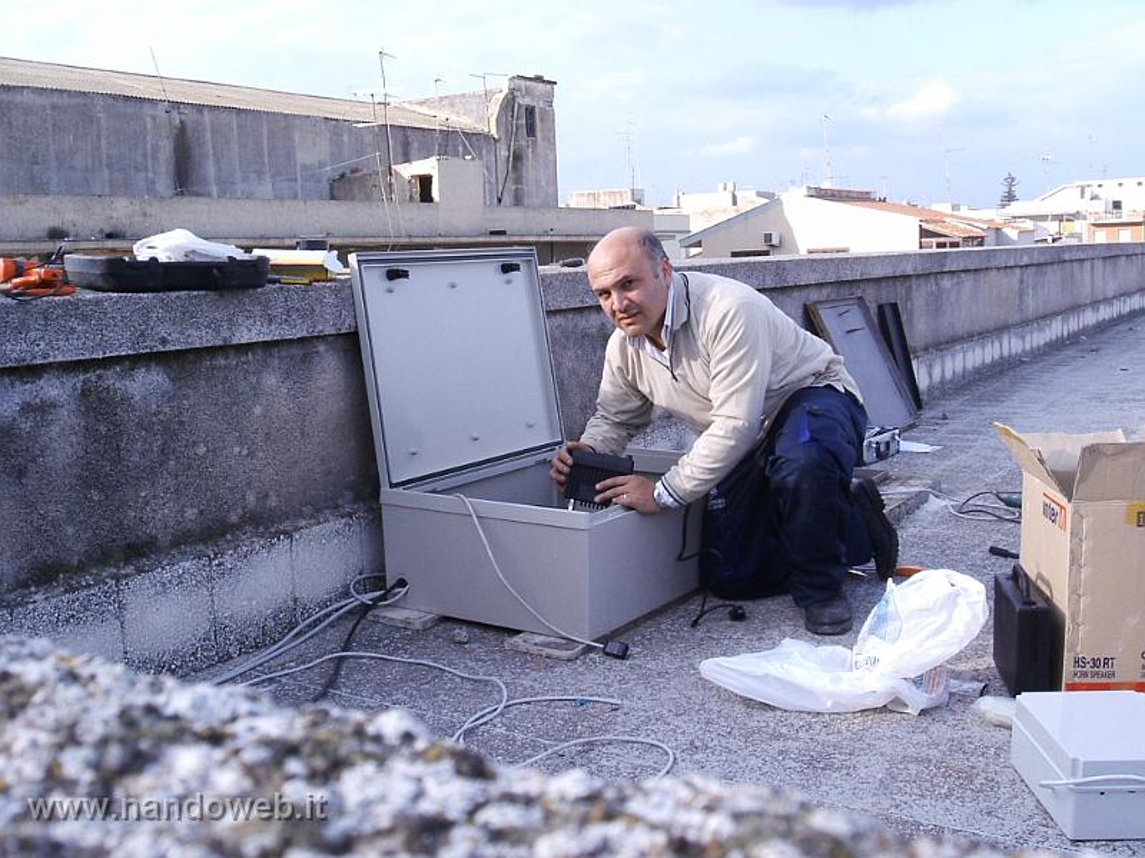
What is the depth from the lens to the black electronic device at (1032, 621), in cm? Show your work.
Edge pixels: (1017, 563), (1021, 693)
Real span parallel to the image plane ≈ 35.8 cm
Apparent span = √((1021 − 1017)² + (693 − 563)²) = 130 px
Focal length ≈ 1190 px
Depth = focal length × real span ÷ apparent span = 1190 × 35.8 ÷ 130 = 327.7 cm
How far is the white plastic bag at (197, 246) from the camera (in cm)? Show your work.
Edge pixels: (133, 254), (250, 254)
Real span parallel to the image plane ≈ 37.7 cm
Apparent span = 250 − 133 = 117 px
Depth = focal length × real span ÷ apparent span = 1190 × 37.7 ÷ 117 = 383.4 cm
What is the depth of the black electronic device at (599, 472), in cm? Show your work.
Edge pixels: (568, 474), (633, 474)
Real span parallel to the image plane ≈ 23.1 cm
Apparent span = 633 − 568 = 65 px
Depth = focal length × real span ÷ apparent span = 1190 × 23.1 ÷ 65 = 422.9 cm
